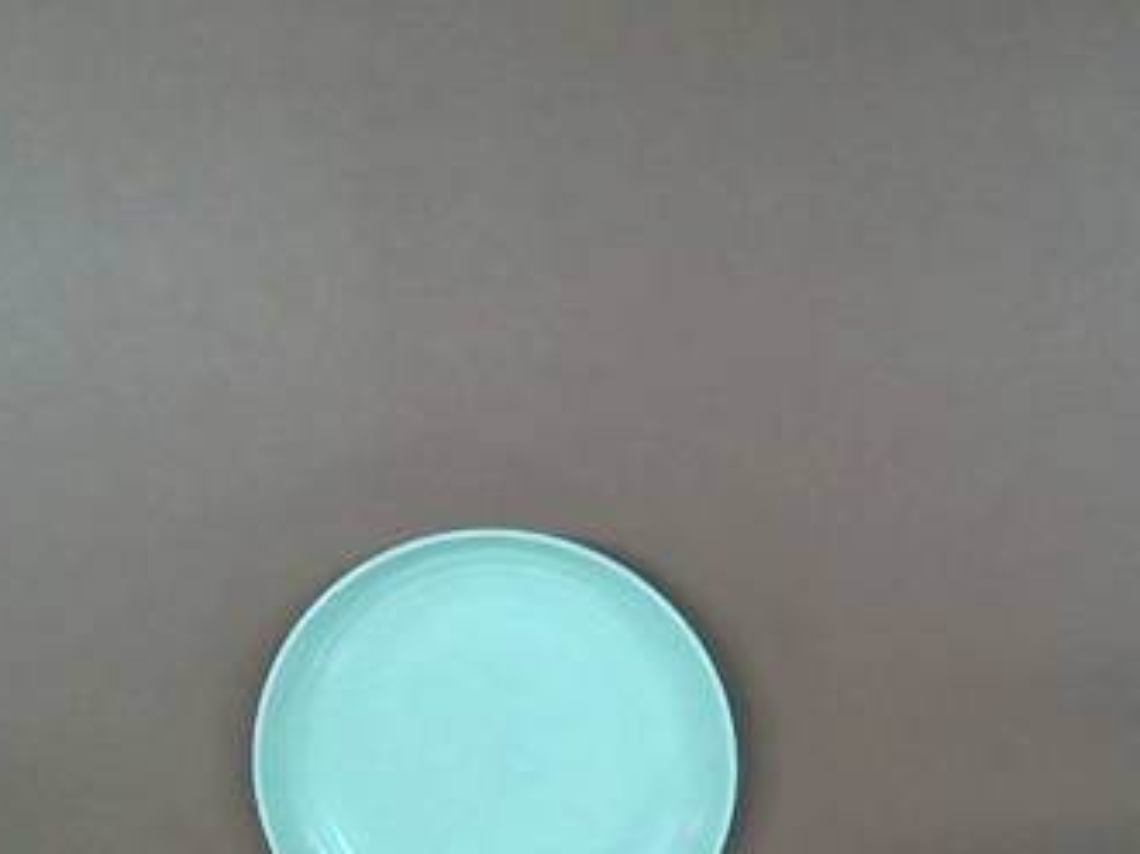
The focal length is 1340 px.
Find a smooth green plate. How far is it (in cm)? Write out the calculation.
Position in the image: (497, 745)
Endpoints: (253, 764), (735, 764)
Span in pixels = 735 - 253 = 482 px
Real span ≈ 19.9 cm
Distance from the camera = focal length × real span / span in pixels = 1340 × 19.9 / 482 = 55.3 cm
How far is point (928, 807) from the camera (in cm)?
56.7
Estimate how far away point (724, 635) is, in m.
0.558
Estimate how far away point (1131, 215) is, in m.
0.528
